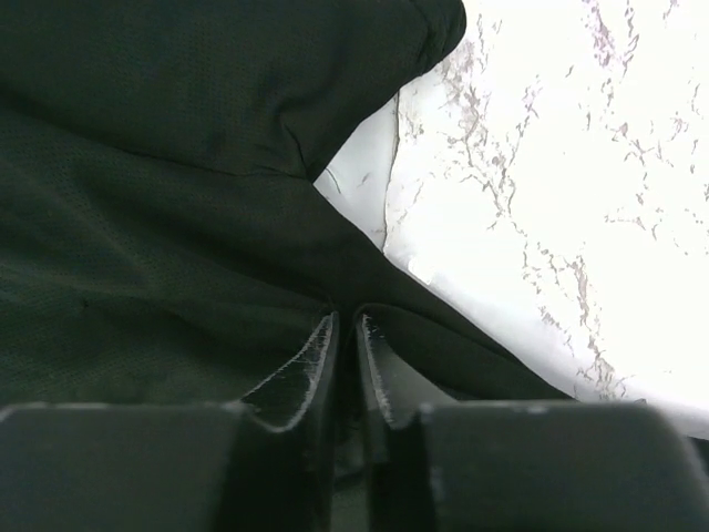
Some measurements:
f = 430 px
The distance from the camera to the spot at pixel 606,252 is 16.0 centimetres.
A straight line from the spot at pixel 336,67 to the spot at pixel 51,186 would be 9.1 centimetres long.
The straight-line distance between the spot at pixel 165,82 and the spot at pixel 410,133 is 7.9 centimetres.
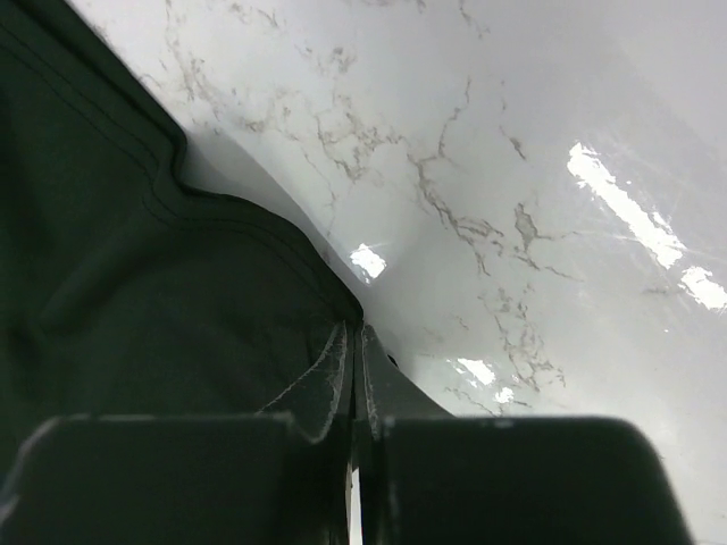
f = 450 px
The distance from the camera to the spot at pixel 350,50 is 12.2 centimetres.
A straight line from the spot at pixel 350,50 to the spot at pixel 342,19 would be 0.8 centimetres long.
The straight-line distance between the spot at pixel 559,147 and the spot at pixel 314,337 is 9.7 centimetres.
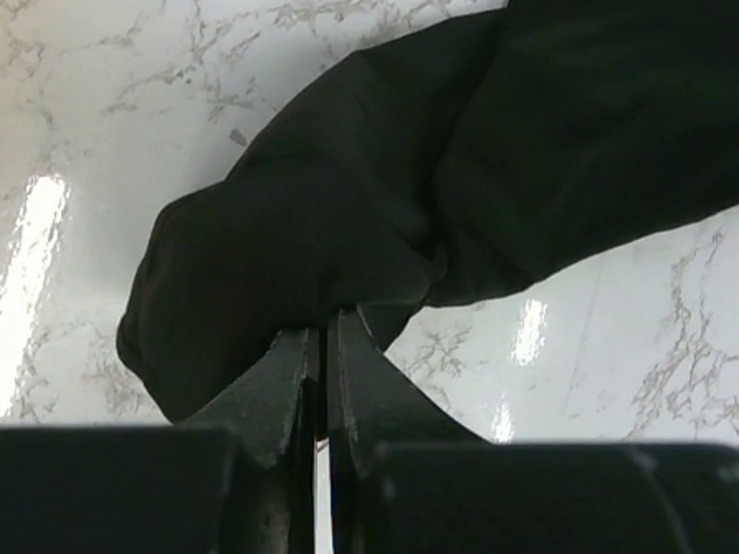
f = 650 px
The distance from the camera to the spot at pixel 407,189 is 34.2 centimetres.
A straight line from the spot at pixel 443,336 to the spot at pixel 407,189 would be 9.3 centimetres long.
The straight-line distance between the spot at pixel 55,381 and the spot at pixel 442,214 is 21.6 centimetres.
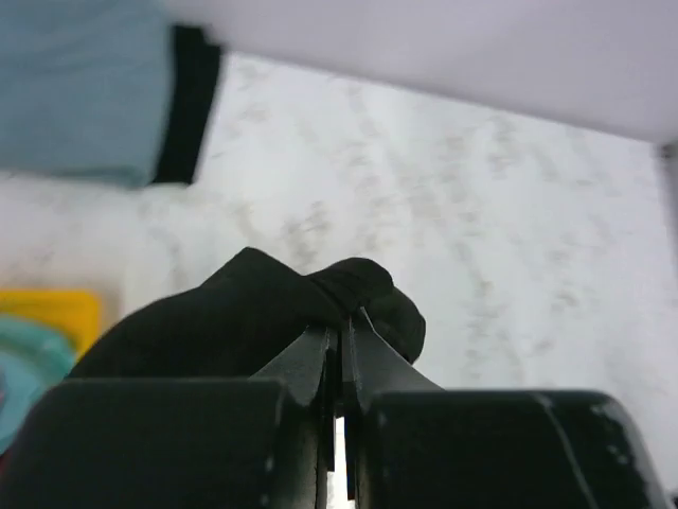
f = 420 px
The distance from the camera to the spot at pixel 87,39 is 48.8 centimetres.
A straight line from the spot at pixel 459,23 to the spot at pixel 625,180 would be 45.1 centimetres long.
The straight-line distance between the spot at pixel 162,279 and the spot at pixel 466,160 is 48.8 centimetres.
